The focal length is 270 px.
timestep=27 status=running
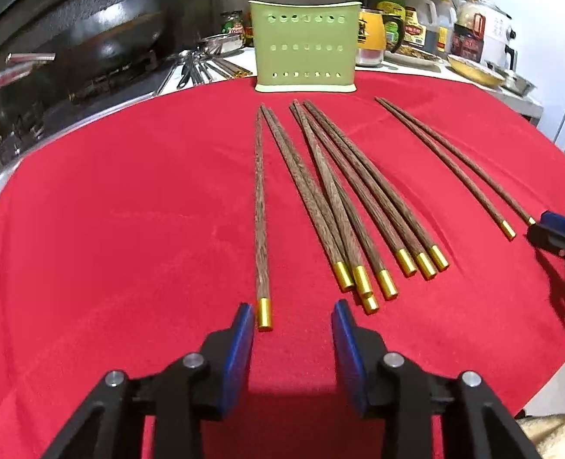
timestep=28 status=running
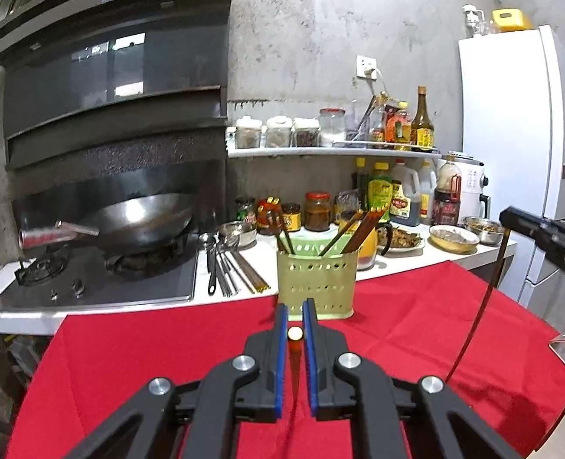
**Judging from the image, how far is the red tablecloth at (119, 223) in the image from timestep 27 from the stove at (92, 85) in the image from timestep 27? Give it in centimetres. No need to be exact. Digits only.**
53

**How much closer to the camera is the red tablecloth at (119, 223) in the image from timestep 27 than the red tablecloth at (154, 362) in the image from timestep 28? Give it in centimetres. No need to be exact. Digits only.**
17

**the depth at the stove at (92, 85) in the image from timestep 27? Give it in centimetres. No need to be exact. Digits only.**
44

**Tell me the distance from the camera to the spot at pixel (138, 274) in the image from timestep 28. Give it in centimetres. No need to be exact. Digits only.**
62

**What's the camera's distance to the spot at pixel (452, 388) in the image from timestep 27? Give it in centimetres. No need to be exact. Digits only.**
6

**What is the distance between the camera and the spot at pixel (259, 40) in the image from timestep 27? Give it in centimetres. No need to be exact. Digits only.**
28

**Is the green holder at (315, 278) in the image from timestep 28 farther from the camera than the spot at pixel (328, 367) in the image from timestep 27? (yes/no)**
yes

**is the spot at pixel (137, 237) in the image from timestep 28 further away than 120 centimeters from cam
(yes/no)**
no

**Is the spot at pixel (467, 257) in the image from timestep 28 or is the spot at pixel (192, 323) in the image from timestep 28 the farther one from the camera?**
spot at pixel (467, 257) in the image from timestep 28

